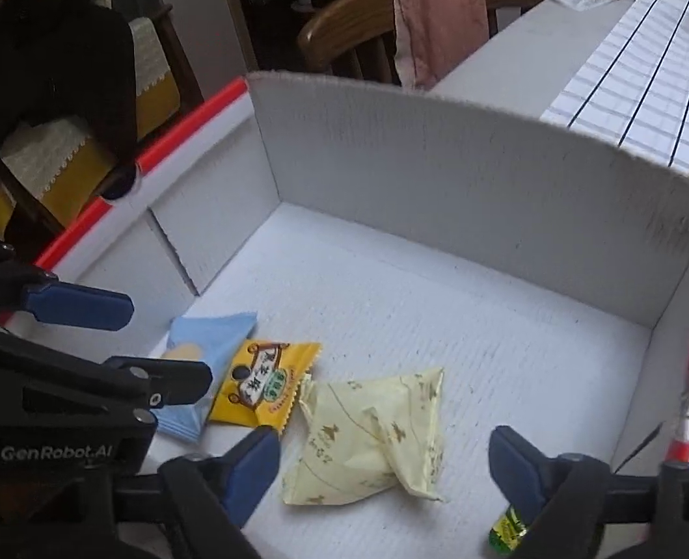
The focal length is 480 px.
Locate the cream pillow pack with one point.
[374, 442]
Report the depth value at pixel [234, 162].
29.9cm
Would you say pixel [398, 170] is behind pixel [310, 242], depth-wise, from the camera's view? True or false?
False
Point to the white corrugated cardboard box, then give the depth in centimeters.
[462, 192], 25.5cm
